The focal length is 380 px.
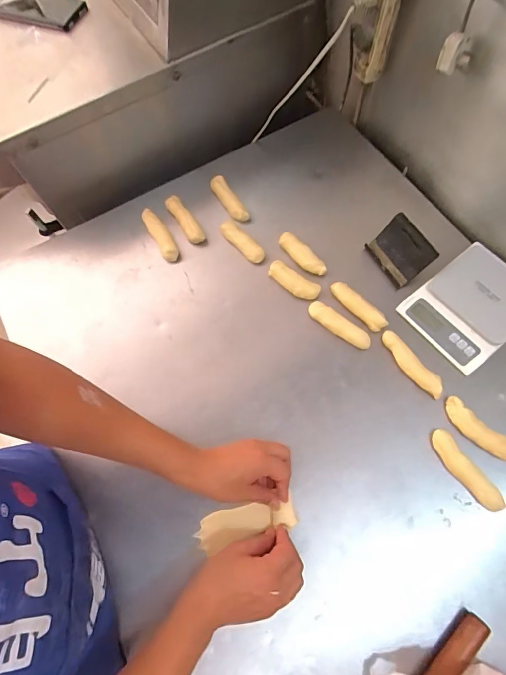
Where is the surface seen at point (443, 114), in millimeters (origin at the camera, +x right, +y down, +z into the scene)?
(324, -380, 643)

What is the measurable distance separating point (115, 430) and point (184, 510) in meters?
0.194

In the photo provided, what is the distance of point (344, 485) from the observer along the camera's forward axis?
545mm

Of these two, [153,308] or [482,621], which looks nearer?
[482,621]

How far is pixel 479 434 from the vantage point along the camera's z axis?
54.3 centimetres

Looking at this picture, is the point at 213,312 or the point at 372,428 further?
the point at 213,312

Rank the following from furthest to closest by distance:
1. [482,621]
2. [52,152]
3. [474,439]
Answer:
[52,152], [474,439], [482,621]

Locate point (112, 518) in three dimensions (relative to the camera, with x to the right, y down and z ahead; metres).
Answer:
(-0.199, 0.256, 0.537)

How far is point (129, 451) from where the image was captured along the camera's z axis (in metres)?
0.425

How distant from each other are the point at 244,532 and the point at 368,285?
1.441 ft

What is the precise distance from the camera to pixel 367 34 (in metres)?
0.638

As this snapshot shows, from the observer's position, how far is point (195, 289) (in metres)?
0.671

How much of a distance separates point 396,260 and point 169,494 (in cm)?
52.1

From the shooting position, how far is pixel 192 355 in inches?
24.61

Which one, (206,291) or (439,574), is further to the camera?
(206,291)

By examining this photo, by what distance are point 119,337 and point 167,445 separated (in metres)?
0.266

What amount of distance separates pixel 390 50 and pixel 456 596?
0.847 m

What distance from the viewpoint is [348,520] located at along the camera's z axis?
1.726 ft

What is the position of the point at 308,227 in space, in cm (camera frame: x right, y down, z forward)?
(10.5, -20.9, 71.5)

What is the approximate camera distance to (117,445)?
1.382 ft

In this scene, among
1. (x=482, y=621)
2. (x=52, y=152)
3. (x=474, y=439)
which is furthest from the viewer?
(x=52, y=152)

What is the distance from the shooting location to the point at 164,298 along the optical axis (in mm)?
661

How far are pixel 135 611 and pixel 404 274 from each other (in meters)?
0.641
